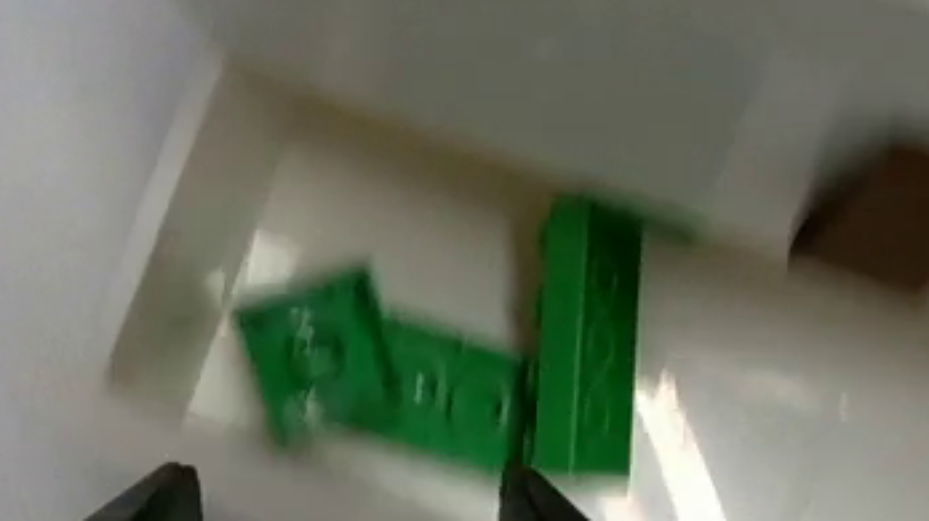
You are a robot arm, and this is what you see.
- In the picture, do the jaws of the gripper sit to the left or to the right of the small green lego at 591,244?
- Left
- In the camera image, which side of the small green brick at 460,386 is the gripper on: left or right?
- Left
- Image question: is the small green brick at 460,386 up or down from the small green lego at 591,244?
- Down
